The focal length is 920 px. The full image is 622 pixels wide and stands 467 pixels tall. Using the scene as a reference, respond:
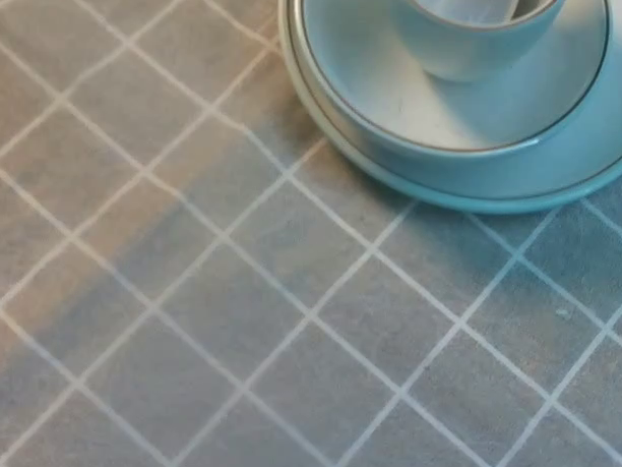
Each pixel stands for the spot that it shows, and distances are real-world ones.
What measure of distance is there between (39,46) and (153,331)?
0.140m

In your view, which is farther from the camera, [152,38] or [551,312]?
[152,38]

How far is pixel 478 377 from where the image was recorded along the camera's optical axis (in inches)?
14.71

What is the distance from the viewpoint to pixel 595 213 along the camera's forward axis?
39.5 centimetres

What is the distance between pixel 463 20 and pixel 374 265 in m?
0.107

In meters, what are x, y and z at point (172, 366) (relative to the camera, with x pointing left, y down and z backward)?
(0.054, 0.053, -0.377)

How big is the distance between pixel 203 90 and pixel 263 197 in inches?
2.26

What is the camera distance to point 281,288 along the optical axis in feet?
1.269

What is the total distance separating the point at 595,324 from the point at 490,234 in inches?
2.31

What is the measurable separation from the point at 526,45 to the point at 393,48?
0.059 metres

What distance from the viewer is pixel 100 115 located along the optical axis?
0.413 metres

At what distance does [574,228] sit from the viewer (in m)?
0.392

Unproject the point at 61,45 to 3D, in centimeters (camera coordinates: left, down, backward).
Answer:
(10.8, -8.3, -42.4)

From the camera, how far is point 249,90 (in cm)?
41.6

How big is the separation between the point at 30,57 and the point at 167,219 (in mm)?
97

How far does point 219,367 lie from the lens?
0.377 metres

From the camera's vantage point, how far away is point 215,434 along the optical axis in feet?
1.210

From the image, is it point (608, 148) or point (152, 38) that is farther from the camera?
point (152, 38)

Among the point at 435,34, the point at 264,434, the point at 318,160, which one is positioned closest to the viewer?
the point at 435,34

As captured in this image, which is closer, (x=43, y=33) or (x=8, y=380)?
(x=8, y=380)

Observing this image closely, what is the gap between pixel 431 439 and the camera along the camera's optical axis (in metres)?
0.366

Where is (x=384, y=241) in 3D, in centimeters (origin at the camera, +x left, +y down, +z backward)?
(-3.1, 0.4, -39.3)

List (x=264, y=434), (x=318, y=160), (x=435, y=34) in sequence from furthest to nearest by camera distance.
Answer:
1. (x=318, y=160)
2. (x=264, y=434)
3. (x=435, y=34)
